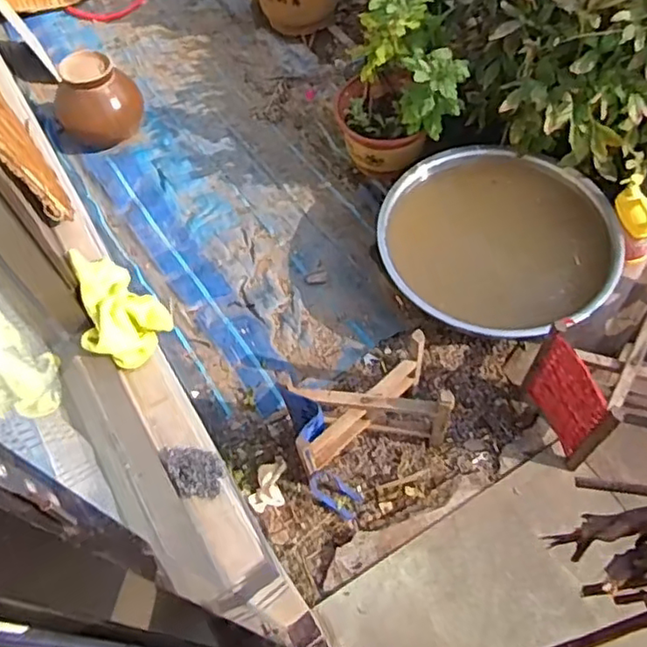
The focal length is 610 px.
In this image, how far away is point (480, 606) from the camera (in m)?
1.40

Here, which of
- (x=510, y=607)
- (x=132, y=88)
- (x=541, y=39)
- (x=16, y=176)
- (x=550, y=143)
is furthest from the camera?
(x=132, y=88)

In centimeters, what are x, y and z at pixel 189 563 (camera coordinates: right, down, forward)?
(-18.2, 32.6, 83.0)

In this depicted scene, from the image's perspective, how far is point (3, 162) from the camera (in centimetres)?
87.1

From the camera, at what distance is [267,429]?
164.3 centimetres

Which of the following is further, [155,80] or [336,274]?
[155,80]

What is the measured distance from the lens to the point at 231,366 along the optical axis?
1.73 m

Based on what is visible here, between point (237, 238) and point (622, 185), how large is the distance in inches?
45.44

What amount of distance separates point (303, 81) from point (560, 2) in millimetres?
1071

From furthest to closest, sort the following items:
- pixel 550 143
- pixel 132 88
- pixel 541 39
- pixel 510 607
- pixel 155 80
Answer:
pixel 155 80 > pixel 132 88 > pixel 550 143 > pixel 541 39 > pixel 510 607

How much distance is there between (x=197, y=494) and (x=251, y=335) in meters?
0.95

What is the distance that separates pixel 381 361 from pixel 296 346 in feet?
0.81

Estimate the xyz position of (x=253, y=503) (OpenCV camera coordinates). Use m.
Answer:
(-0.175, 0.447, 1.523)

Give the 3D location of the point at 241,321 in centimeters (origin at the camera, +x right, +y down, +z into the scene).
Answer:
(-24.3, -0.7, 182.0)

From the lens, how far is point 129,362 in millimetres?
964

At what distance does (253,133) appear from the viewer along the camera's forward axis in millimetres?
2261

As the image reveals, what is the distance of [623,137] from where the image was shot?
167.1 cm

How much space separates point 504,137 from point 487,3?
17.27 inches

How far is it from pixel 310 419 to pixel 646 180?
122.9cm

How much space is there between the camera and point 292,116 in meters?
2.29

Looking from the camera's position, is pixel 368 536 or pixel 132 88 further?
pixel 132 88

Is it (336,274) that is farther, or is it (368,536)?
(336,274)

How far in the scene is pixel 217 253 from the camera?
194.9 centimetres
